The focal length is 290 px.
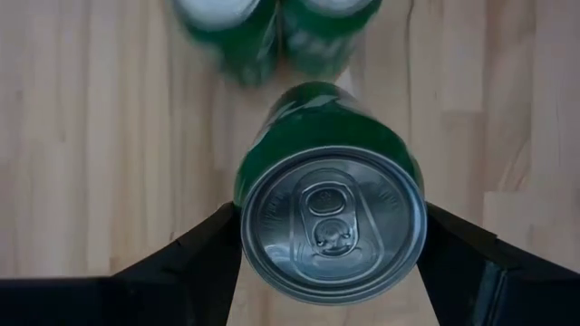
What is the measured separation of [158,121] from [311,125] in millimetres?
241

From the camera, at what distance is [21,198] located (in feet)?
0.934

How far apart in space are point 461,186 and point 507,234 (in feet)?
0.221

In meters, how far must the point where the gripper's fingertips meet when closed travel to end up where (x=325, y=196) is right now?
0.024

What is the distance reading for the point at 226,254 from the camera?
0.273 ft

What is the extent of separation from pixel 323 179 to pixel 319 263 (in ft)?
0.090

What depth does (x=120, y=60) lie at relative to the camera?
284mm

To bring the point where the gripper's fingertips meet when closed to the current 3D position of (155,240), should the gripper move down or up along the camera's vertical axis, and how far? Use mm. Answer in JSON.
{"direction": "down", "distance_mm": 54}

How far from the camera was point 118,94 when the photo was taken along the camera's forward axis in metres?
0.284

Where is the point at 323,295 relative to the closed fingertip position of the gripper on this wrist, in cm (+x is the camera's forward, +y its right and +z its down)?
(-1.6, 0.0, 2.2)

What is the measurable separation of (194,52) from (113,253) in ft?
0.698

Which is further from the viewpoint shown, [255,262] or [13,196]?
[13,196]

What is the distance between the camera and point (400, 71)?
11.31 inches

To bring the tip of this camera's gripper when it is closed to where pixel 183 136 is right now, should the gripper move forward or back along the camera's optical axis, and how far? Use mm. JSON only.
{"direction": "forward", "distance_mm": 176}

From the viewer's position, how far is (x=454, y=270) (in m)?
0.076

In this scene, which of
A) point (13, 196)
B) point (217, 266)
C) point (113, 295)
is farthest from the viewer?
point (13, 196)

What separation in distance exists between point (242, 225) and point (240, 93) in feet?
0.715

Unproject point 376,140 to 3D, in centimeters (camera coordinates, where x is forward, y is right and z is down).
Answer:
(8.5, 2.4, -0.7)

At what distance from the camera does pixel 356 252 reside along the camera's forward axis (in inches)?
3.57

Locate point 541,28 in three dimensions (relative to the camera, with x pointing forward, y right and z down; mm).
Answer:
(288, 247, -137)

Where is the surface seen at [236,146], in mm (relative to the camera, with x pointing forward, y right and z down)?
(286, -55, -19)

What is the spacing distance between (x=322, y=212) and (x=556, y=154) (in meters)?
0.326

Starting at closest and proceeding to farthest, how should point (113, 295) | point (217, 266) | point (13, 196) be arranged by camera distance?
point (113, 295)
point (217, 266)
point (13, 196)

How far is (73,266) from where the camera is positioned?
0.286 metres

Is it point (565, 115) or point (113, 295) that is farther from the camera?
point (565, 115)

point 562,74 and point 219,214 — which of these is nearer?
point 219,214

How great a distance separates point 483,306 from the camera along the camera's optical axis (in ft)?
0.210
